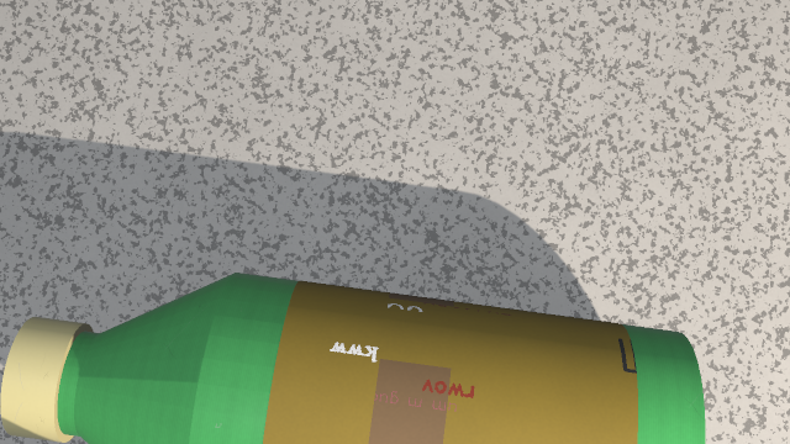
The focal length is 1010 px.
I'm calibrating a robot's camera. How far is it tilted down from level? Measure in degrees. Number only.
83
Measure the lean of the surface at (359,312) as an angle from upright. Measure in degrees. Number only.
36
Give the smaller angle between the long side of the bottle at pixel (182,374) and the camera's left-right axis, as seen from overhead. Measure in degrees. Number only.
8
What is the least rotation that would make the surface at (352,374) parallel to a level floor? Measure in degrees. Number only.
23
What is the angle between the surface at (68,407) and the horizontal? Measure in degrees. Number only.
24
